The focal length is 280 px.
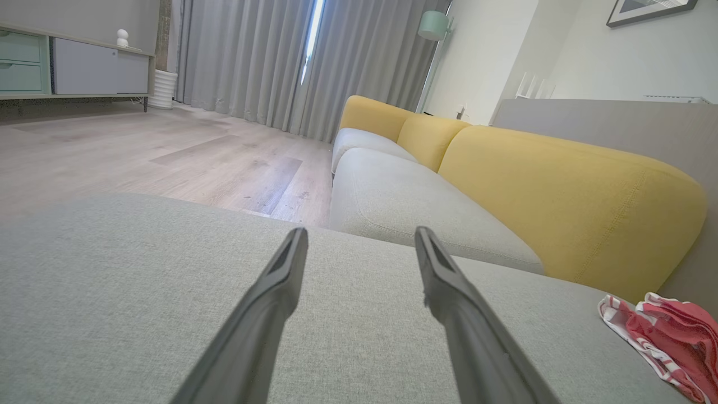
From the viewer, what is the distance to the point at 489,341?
0.062 meters

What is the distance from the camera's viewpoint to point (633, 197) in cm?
63.7

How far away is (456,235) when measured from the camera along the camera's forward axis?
696mm

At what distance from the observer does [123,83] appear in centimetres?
202.1

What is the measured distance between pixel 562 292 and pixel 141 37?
11.844 feet

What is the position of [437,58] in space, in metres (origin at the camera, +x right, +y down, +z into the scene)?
(0.945, -1.874, 3.266)

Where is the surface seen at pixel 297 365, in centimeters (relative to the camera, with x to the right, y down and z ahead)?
(-4.7, 11.6, 20.9)

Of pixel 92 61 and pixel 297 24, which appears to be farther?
pixel 297 24

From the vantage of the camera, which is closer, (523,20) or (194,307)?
(194,307)

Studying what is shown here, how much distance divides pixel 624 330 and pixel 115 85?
292.3cm

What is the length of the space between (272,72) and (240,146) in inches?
63.07

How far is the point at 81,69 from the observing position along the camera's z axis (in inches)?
64.52

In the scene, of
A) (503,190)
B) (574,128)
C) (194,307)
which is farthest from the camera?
(574,128)

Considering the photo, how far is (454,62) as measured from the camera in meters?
2.673

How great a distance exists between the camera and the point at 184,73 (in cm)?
322.1

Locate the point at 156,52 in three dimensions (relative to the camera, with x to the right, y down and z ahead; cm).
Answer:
(-194.7, -156.1, 256.5)

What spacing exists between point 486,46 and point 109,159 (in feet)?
8.514

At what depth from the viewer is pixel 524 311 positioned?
1.186 feet

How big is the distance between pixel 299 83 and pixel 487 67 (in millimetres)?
2233

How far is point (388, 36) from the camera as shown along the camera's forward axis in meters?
3.261

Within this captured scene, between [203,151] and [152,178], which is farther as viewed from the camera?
[203,151]

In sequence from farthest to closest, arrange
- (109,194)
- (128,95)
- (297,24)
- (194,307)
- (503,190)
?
(297,24)
(128,95)
(503,190)
(109,194)
(194,307)

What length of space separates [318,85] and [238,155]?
1.872 m
